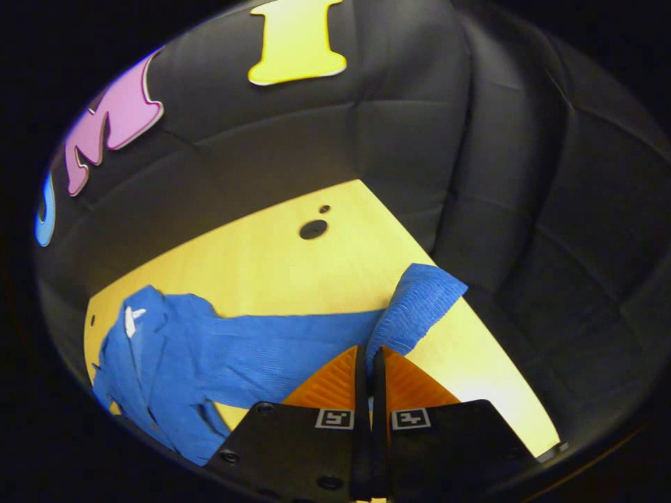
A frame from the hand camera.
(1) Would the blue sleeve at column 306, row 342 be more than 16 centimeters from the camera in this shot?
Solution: yes
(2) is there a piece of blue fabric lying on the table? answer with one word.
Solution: yes
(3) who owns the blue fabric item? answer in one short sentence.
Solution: i can't tell who owns it from the photo.
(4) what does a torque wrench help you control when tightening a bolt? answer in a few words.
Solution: how tight the bolt gets
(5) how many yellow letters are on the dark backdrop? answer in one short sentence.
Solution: there is one yellow letter on the dark backdrop.
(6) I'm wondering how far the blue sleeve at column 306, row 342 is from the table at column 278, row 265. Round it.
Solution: 15 centimeters
